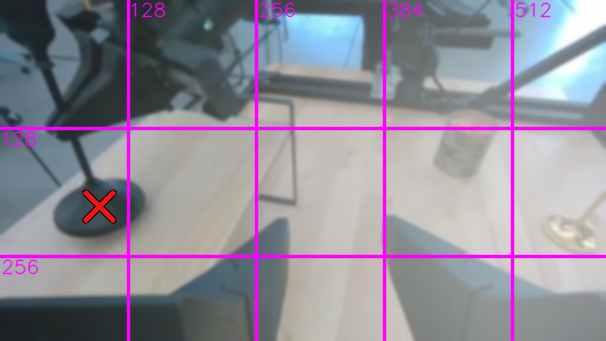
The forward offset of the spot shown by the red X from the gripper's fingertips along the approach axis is 0.141m.
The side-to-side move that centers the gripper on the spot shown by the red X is 0.189m to the left.
